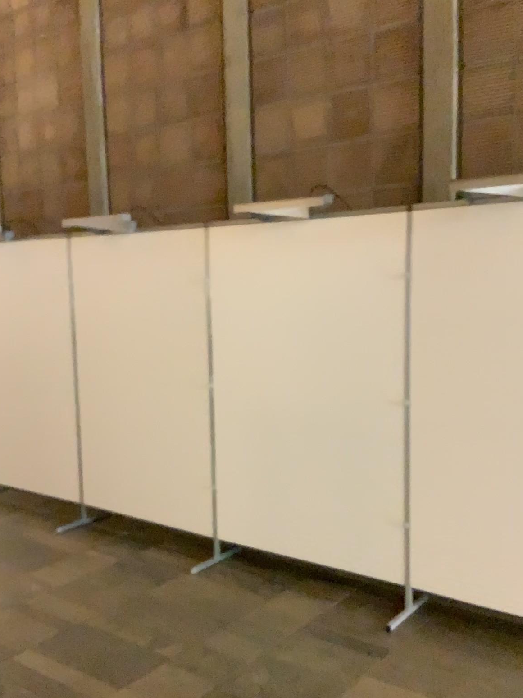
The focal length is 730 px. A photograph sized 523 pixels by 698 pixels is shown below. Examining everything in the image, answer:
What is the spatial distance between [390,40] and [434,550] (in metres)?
2.47

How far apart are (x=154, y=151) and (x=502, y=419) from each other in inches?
108

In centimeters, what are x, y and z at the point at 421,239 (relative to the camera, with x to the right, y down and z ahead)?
(73, -50, 332)

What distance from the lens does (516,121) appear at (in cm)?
323

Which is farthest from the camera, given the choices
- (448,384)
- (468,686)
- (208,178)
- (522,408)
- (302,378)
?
(208,178)

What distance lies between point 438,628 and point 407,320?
4.72 ft

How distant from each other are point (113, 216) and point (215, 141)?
0.96 meters

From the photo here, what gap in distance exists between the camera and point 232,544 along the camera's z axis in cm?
422

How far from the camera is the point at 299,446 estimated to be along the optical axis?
3811 millimetres

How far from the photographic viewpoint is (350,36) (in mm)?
3698

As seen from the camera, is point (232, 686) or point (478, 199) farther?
point (478, 199)

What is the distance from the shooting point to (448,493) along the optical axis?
3.32 metres

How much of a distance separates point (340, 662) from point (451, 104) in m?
2.55

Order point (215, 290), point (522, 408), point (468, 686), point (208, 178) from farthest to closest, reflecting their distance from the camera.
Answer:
point (208, 178) → point (215, 290) → point (522, 408) → point (468, 686)

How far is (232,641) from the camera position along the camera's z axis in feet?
10.6

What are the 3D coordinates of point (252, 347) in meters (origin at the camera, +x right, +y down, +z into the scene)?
(-0.05, -0.01, 3.95)

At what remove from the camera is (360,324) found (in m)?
3.54

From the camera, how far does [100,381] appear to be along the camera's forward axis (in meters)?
4.77

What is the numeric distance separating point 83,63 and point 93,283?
1.54 meters

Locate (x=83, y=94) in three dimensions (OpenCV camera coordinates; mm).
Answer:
(-1213, -1733, 5033)

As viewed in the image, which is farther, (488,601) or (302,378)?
(302,378)

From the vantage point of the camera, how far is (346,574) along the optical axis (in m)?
3.80

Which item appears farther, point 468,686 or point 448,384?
point 448,384
